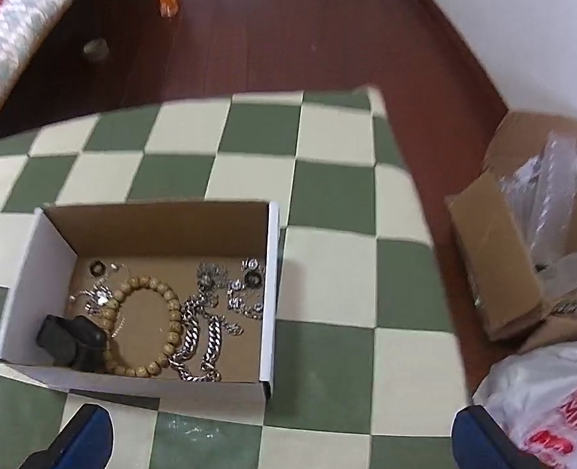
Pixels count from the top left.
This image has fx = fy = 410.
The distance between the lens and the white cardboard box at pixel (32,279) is 25.3 cm.
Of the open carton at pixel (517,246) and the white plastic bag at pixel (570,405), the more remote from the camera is the open carton.
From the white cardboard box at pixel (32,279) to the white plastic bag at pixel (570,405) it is 73.3 cm.
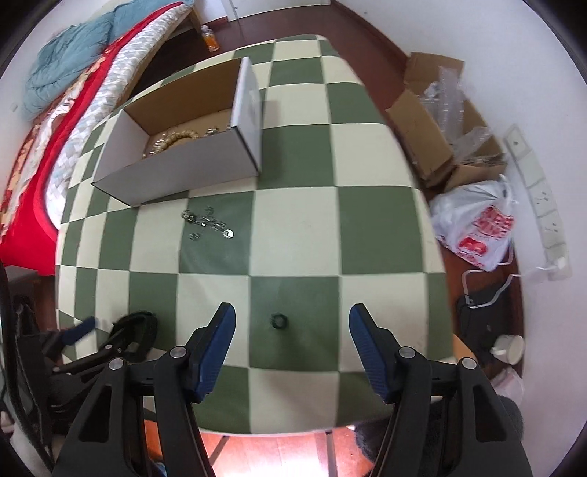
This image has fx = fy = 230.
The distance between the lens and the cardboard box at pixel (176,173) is 18.6 cm.
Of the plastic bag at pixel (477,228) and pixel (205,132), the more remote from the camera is the plastic bag at pixel (477,228).
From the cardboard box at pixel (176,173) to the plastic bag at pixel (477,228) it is 63.4 cm.
